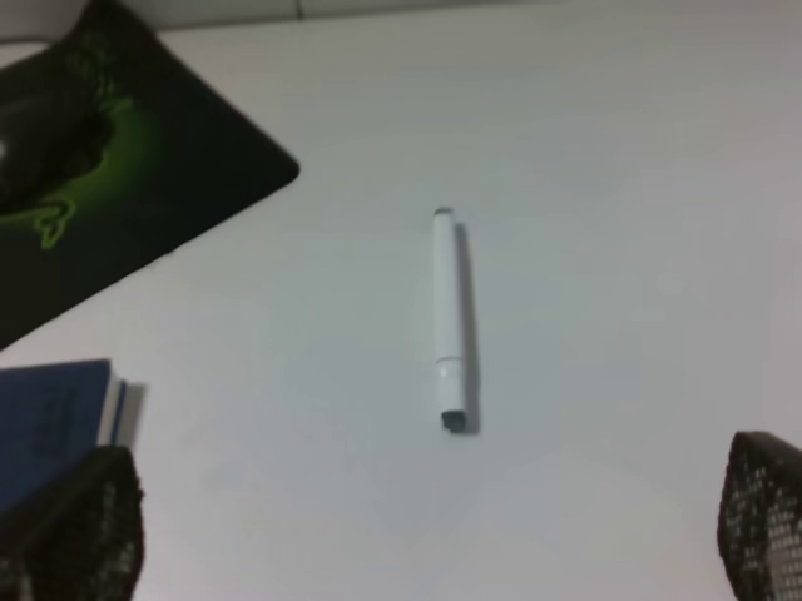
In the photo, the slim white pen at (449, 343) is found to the right of the gripper.
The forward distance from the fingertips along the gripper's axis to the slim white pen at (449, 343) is 28 cm.
